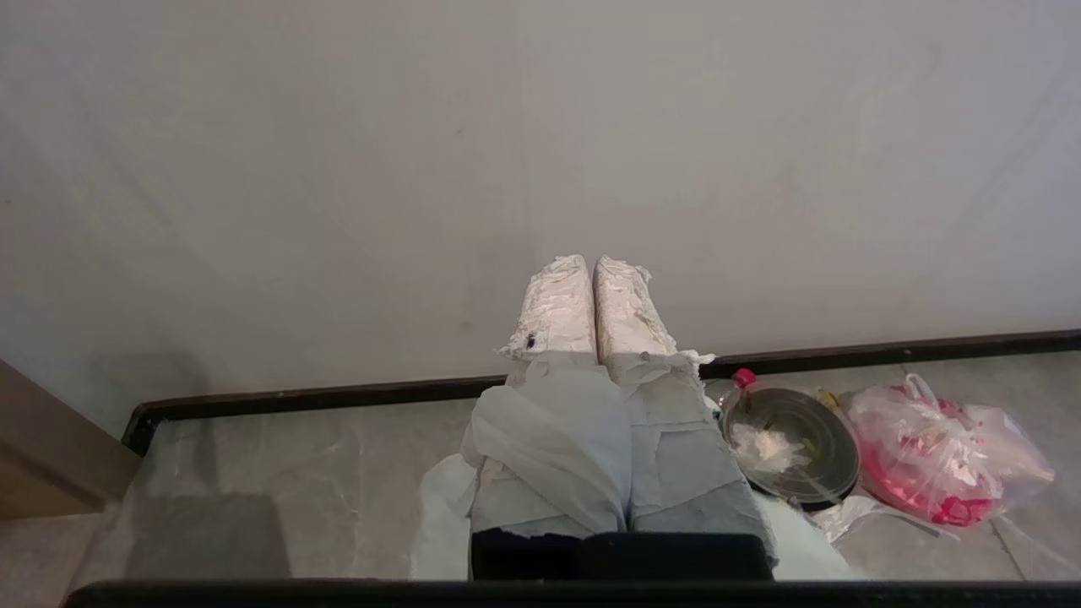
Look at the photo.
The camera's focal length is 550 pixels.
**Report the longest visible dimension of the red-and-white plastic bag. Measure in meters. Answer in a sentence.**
It comes to about 0.254 metres.

